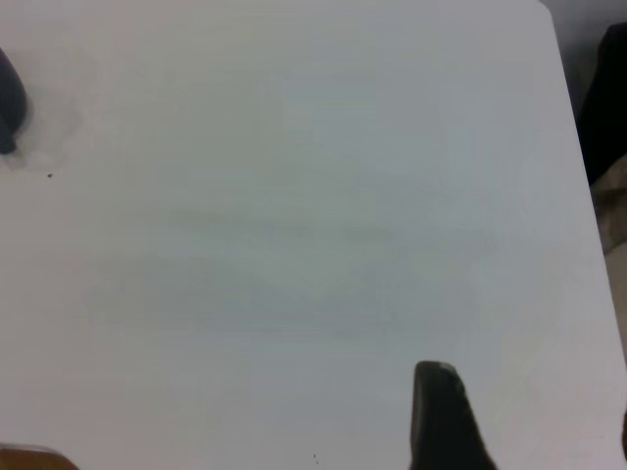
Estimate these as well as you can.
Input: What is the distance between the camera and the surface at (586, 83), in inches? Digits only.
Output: 38.0
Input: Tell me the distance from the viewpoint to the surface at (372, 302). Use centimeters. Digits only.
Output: 51.4
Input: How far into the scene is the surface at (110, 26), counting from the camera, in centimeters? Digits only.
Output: 66.8
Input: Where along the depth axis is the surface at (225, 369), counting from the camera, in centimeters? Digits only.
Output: 47.7
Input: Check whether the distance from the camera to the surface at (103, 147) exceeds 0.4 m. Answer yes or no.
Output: Yes
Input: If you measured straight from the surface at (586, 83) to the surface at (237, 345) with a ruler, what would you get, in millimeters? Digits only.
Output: 773
